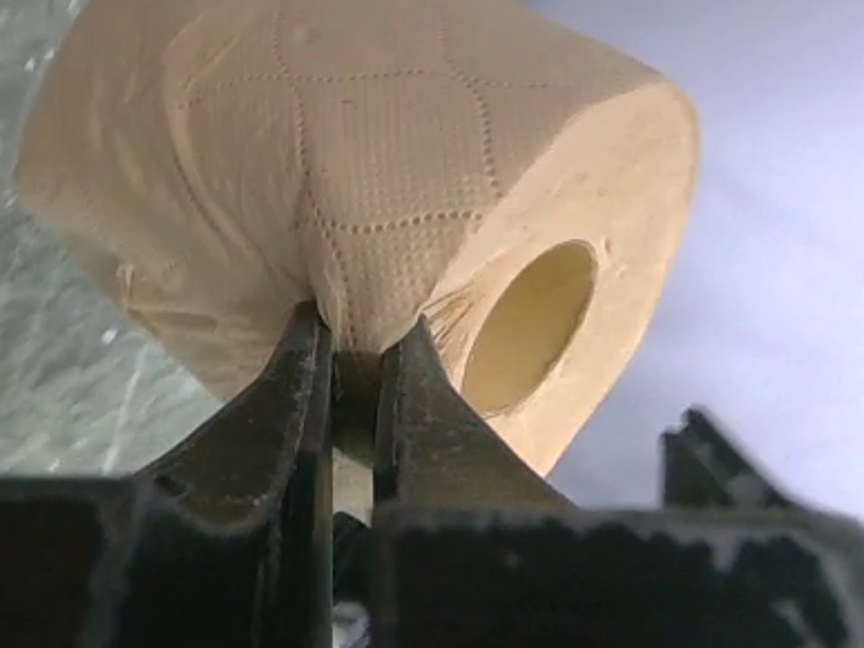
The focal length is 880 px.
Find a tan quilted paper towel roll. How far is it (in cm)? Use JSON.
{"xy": [289, 112], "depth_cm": 13.7}
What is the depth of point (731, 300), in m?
0.808
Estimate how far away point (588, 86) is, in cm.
14.5
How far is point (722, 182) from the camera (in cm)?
79.6
